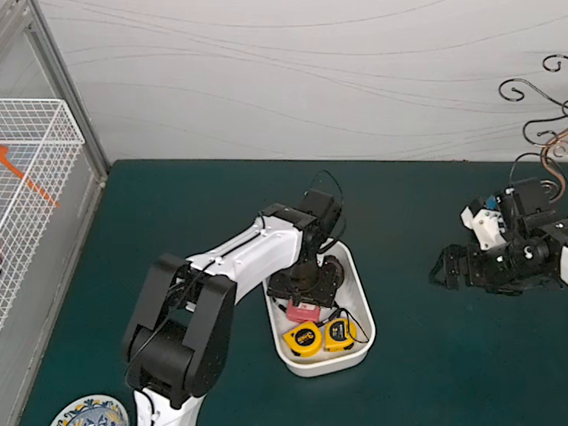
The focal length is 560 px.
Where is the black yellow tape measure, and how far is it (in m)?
(340, 333), 0.943 m
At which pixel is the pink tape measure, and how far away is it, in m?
(298, 311), 0.974 m
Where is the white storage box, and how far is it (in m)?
(351, 298), 1.007 m
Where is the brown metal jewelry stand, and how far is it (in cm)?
(552, 129), 82.7 cm
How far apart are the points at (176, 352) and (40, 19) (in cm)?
73.1
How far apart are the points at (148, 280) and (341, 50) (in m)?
0.664
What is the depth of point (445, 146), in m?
1.247
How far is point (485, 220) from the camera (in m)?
0.856
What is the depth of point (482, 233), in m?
0.843
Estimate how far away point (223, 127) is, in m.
1.198
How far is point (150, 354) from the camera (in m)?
0.557
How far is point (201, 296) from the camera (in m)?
0.552
